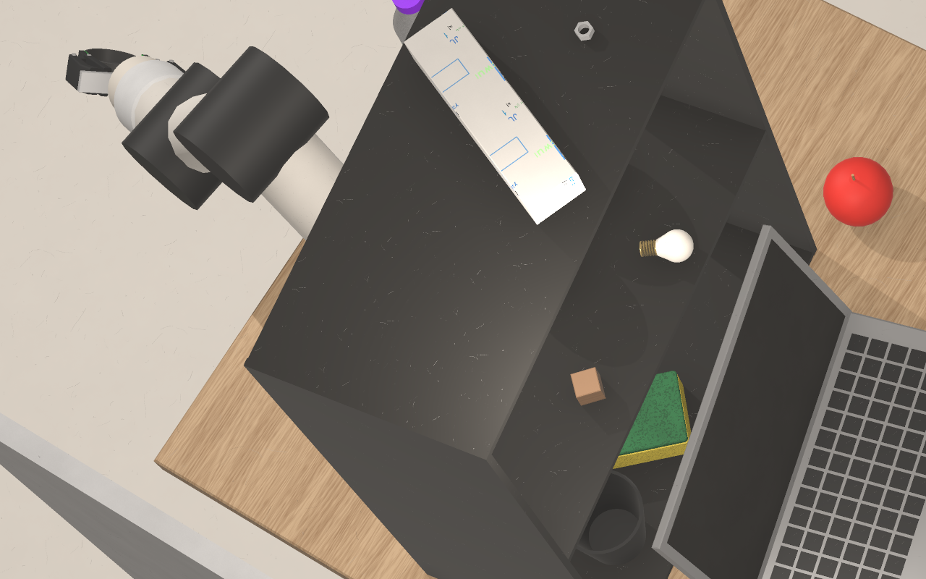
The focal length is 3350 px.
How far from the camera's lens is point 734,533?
9.623 feet

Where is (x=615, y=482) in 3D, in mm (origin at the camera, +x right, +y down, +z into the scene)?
(136, 172, 2995)

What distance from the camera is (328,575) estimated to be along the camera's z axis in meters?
4.064

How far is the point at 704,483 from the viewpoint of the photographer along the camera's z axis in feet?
9.443

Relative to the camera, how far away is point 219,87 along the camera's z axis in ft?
9.340

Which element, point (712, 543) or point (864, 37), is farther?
point (864, 37)

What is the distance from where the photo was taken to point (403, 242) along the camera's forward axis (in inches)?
100.99

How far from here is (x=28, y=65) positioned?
442.5 centimetres

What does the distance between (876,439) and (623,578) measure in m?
0.260

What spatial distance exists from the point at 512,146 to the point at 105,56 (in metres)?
0.842

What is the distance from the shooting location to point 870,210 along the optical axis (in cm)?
305.4

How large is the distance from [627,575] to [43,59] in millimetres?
1664

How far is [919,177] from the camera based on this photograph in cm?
310.2

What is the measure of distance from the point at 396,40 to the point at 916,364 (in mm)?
1430

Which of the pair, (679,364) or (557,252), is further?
(679,364)

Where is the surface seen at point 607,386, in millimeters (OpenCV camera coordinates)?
(120, 81, 2788)

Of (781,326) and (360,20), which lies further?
(360,20)
